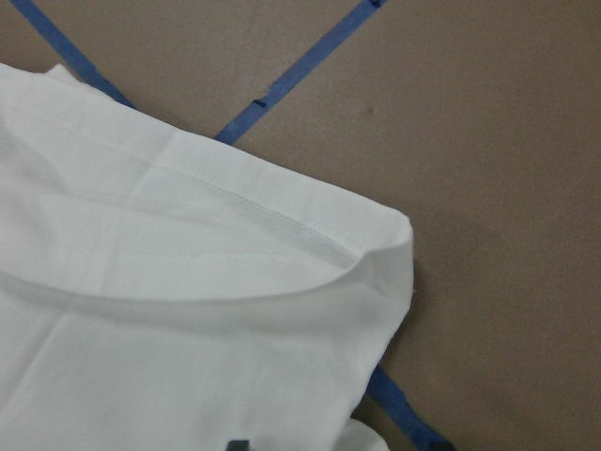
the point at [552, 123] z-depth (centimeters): 17.6
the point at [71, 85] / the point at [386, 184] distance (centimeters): 17.6
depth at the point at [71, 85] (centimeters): 23.2
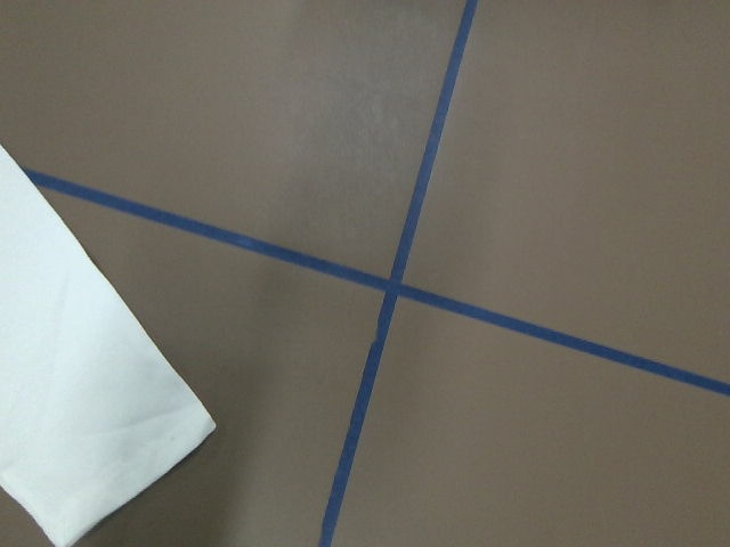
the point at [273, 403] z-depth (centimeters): 38.2
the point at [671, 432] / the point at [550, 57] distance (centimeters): 33.0
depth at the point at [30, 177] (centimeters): 39.0
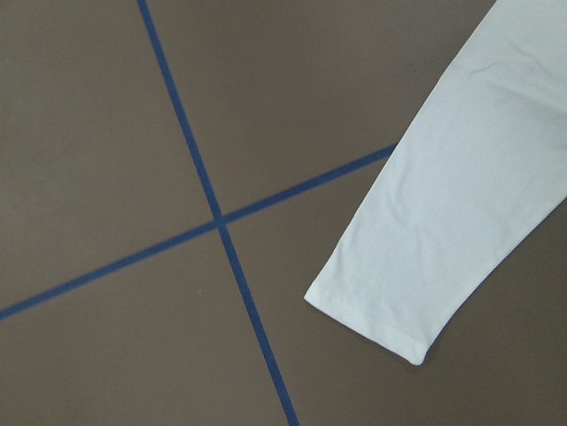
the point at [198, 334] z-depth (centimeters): 43.4
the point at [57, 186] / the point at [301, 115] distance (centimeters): 29.0
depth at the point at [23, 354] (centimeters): 44.7
